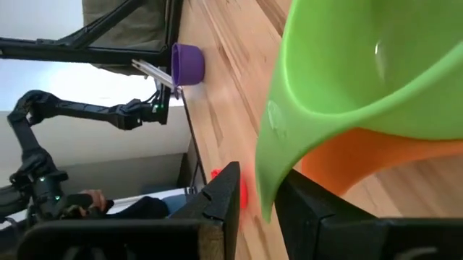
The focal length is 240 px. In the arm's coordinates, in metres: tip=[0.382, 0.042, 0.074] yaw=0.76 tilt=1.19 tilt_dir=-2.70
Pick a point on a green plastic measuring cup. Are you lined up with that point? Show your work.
Green plastic measuring cup: pixel (369, 71)
Going straight down, the gripper lands at: (258, 170)
Error right in the image ~ 0.000 m
Error up in the image ~ 0.051 m
Image right, in the arm's axes = (cos(yaw), sin(yaw)) = (cos(0.76), sin(0.76)) = (0.725, 0.689)
Image up, in the arm's axes = (-sin(yaw), cos(yaw)) = (-0.689, 0.725)
Move = error right * image right + error up * image up = 0.000 * (0.725, 0.689) + 0.051 * (-0.689, 0.725) = (-0.035, 0.037) m
Target = tip + move = (0.382, 0.042) + (-0.035, 0.037) = (0.347, 0.079) m
Distance to move = sqrt((-0.035)**2 + 0.037**2) = 0.051 m
Lined up (within 0.02 m)? 0.051 >= 0.02, so no
